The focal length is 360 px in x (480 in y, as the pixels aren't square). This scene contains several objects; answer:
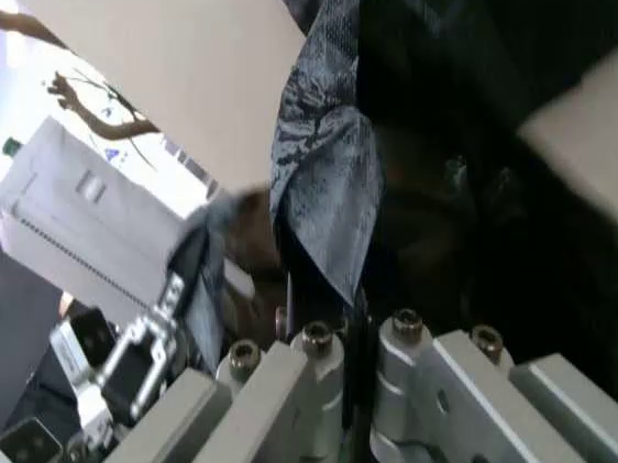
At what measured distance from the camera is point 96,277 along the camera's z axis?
128.3cm

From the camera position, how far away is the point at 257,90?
0.621m

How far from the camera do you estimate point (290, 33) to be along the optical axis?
529 mm

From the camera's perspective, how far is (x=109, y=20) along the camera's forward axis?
622 mm

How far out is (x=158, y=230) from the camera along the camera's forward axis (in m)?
1.401

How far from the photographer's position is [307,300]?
0.111m

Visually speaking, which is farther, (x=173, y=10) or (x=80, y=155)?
(x=80, y=155)

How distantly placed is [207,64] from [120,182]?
909 millimetres

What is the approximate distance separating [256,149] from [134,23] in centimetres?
27.0

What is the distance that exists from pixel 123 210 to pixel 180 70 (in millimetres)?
839

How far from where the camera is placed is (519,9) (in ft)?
1.269

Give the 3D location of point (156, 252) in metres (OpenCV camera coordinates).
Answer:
(-0.603, 0.061, 1.389)

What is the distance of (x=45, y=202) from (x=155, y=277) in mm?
414

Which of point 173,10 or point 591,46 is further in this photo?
point 173,10

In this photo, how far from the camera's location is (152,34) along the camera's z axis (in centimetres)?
61.0

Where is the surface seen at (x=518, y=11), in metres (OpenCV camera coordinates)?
(0.223, -0.176, 0.389)

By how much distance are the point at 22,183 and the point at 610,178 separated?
4.955 ft

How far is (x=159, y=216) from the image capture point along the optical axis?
1409mm

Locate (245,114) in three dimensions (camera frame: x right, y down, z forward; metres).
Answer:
(-0.120, -0.165, 0.673)

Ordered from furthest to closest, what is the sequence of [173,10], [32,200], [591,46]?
1. [32,200]
2. [173,10]
3. [591,46]

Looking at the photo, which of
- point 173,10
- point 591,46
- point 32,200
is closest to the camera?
point 591,46

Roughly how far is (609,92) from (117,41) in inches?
29.91

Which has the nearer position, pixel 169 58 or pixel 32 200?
pixel 169 58
